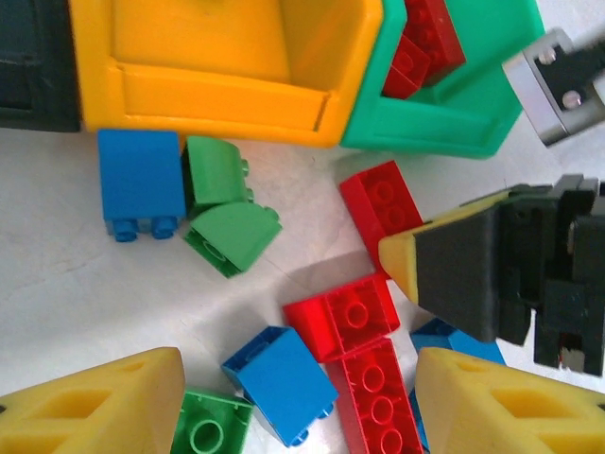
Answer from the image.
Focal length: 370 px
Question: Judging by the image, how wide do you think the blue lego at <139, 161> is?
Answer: Around 1.2in, I'd say.

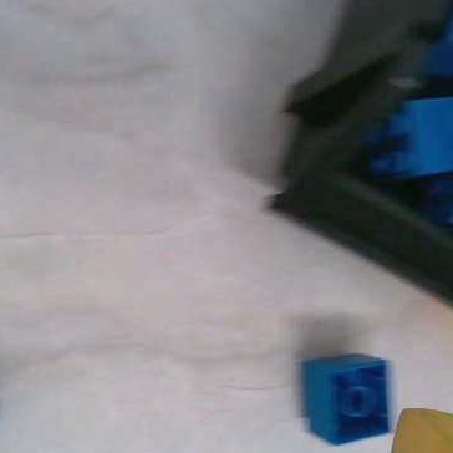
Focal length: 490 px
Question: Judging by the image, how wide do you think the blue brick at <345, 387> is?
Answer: Around 1.4in, I'd say.

